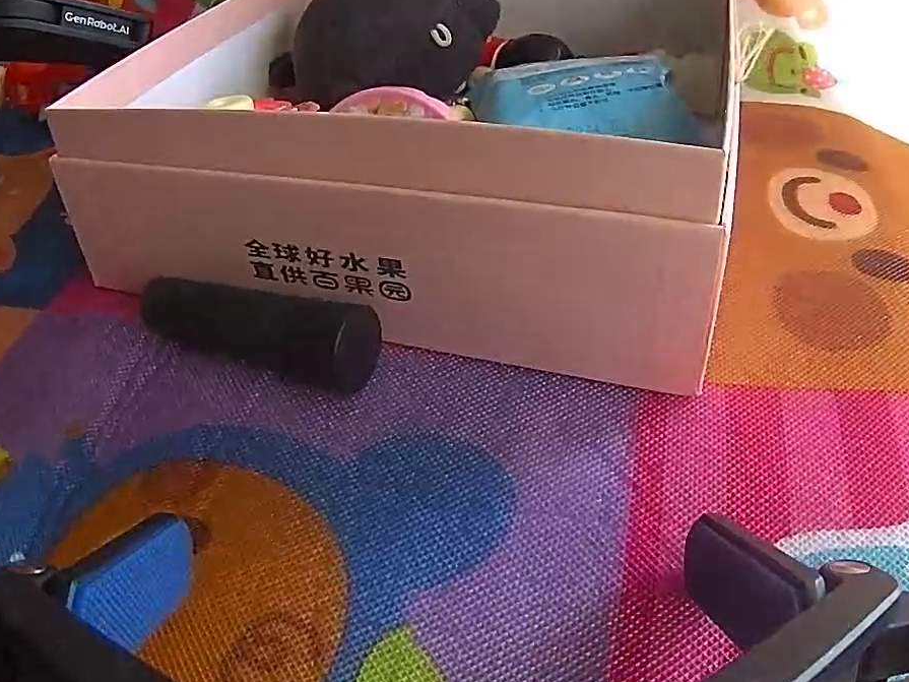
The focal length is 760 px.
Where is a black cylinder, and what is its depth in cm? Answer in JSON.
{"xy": [264, 330], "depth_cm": 19.9}
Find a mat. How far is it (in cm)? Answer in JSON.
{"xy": [477, 468], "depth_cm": 17.7}
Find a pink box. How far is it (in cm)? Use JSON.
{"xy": [406, 224], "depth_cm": 18.1}
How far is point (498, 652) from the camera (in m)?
0.140
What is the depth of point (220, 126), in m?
0.184
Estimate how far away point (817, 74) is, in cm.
33.1
